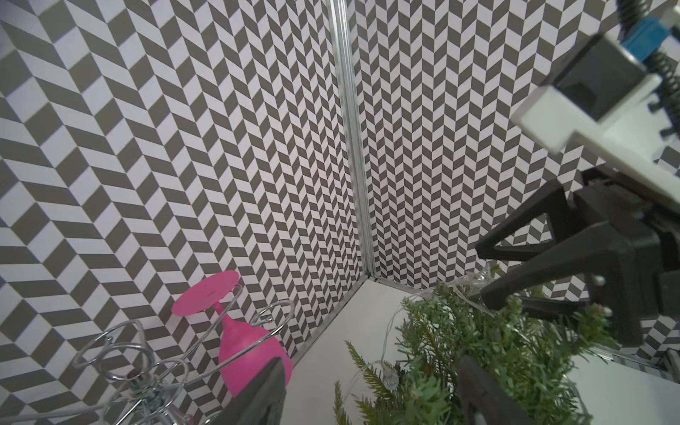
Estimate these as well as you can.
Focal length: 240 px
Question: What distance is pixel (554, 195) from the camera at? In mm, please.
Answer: 177 millimetres.

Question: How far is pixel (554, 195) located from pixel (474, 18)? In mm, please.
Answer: 396 millimetres.

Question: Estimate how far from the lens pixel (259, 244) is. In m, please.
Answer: 0.469 metres.

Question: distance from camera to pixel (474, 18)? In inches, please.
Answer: 16.3 inches.

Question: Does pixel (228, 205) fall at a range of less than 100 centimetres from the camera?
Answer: Yes.

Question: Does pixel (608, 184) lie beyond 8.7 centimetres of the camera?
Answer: Yes.

